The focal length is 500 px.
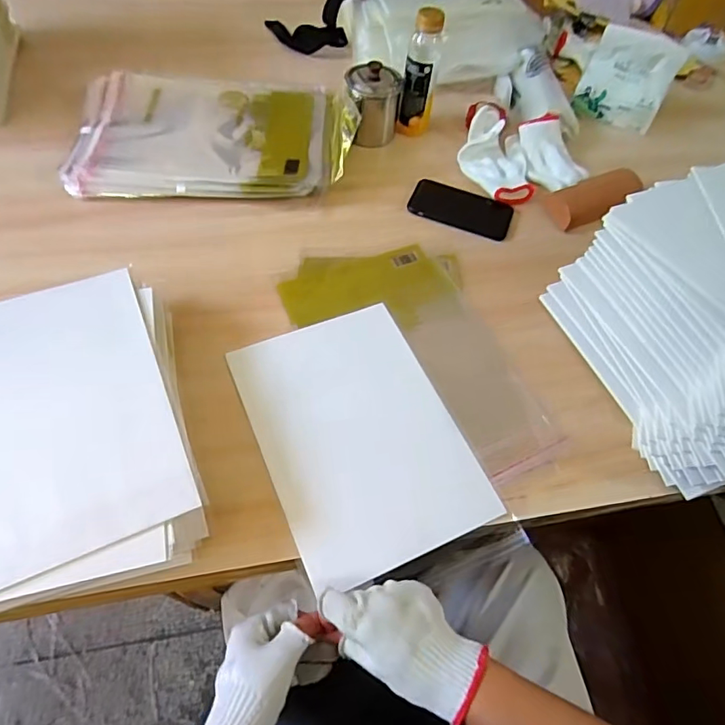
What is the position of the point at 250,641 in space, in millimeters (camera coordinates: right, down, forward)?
(-93, 231, 415)

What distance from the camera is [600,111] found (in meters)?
0.865

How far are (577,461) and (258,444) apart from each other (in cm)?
34.8

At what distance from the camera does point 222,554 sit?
46.9 centimetres

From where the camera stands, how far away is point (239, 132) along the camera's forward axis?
0.754m

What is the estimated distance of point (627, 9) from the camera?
3.232 feet

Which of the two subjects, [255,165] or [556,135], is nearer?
[255,165]

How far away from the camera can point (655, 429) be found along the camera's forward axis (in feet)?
1.788

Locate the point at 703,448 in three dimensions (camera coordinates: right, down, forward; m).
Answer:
(0.338, 0.085, 0.497)

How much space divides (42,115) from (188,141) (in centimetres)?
23.5

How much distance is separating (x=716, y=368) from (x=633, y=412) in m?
0.115

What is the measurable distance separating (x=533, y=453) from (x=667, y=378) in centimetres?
15.8

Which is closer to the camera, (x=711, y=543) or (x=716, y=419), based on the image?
(x=716, y=419)

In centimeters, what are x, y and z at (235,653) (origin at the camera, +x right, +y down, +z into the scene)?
(-10.3, 23.6, 40.7)

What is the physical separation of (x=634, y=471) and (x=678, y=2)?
983 millimetres

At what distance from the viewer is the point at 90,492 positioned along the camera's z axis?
1.444 ft

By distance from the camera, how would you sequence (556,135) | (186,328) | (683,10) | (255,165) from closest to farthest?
(186,328) → (255,165) → (556,135) → (683,10)

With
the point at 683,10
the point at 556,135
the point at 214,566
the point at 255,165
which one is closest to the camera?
the point at 214,566

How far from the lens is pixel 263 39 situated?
94.5cm

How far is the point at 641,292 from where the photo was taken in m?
0.539

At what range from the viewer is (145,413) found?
18.68 inches

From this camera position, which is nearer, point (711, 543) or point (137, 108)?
point (137, 108)

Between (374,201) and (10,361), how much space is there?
49.7 centimetres
